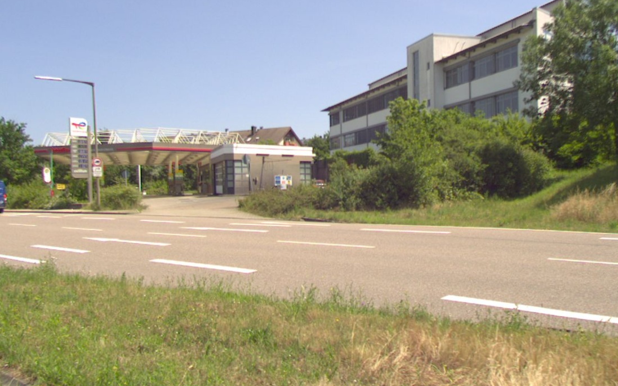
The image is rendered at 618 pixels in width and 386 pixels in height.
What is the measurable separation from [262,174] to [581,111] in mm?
29857

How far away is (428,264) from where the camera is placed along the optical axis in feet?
33.7

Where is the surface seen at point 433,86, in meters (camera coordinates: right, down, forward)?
(13.41, -11.19, 60.43)

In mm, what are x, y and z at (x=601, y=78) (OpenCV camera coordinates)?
(16445, -6274, 31426)

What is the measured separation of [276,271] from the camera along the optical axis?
33.3ft

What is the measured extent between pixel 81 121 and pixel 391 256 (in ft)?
128

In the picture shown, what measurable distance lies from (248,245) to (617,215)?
10.6 meters

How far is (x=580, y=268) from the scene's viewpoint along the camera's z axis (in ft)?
30.3

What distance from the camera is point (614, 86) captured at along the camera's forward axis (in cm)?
2885

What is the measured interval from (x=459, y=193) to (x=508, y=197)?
454 centimetres

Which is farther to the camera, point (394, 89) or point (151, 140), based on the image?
point (394, 89)

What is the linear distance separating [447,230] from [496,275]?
8.47 meters

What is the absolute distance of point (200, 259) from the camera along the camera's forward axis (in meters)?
12.4

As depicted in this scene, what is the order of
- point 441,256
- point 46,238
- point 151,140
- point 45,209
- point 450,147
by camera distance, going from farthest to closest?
1. point 151,140
2. point 45,209
3. point 450,147
4. point 46,238
5. point 441,256

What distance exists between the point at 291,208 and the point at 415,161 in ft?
20.3

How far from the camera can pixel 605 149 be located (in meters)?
28.7

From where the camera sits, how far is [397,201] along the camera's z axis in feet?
82.3

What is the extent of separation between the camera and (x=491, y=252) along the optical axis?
11549 mm

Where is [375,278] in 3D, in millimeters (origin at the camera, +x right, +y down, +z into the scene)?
(1065, 1335, 8950)

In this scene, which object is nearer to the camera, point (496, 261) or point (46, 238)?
point (496, 261)

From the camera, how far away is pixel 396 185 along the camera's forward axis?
2501 centimetres

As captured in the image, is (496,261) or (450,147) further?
(450,147)

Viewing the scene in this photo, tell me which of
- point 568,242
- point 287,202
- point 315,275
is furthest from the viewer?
point 287,202
